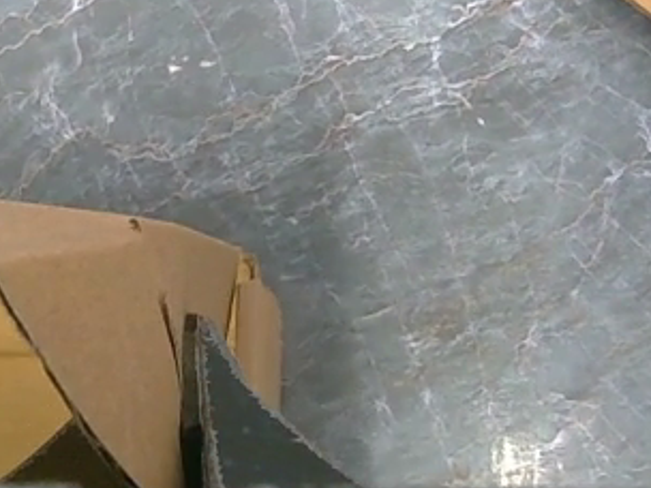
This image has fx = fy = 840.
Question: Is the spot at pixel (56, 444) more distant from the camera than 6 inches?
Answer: No

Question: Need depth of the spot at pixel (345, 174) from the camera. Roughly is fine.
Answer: About 10 inches

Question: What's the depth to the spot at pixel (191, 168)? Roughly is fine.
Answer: About 10 inches

